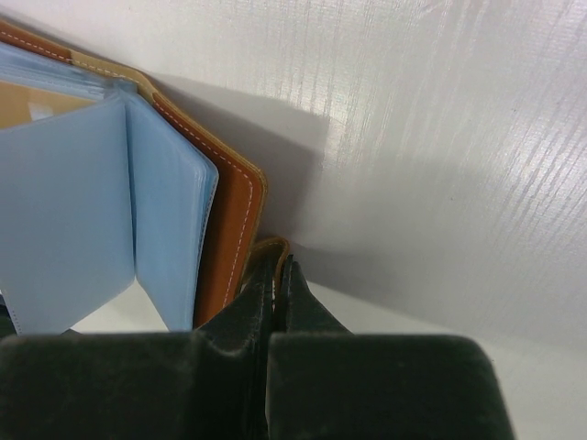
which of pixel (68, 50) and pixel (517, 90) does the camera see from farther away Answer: pixel (68, 50)
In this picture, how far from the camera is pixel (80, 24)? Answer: 132 mm
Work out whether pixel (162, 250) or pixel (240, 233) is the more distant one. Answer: pixel (162, 250)
